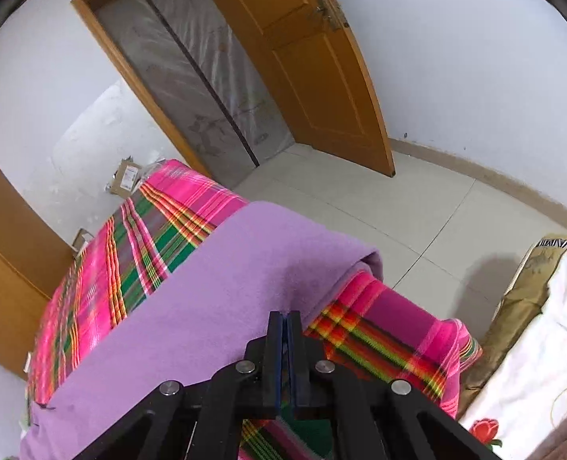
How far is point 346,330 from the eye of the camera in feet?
0.384

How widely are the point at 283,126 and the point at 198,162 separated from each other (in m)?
0.870

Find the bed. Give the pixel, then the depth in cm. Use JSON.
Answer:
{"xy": [387, 325], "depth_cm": 11.0}

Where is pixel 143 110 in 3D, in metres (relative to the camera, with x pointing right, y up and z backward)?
(-0.812, 0.725, -1.127)

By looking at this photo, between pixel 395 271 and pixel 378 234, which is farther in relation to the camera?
pixel 378 234

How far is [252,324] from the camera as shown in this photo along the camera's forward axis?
13.3 cm

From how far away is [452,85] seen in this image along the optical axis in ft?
2.415

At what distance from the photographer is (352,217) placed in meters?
1.173

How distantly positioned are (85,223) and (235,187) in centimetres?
120.7

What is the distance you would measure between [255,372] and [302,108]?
1.727 m

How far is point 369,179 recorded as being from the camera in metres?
1.305

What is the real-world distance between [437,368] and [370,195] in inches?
47.98

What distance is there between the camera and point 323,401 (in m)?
0.062

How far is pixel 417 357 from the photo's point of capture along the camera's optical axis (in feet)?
0.300

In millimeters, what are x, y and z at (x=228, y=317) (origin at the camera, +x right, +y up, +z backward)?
(-35, -54, -143)

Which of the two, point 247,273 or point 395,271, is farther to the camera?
point 395,271

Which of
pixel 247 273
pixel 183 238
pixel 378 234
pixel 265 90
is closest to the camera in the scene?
pixel 247 273

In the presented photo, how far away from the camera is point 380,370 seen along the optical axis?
9.5 centimetres
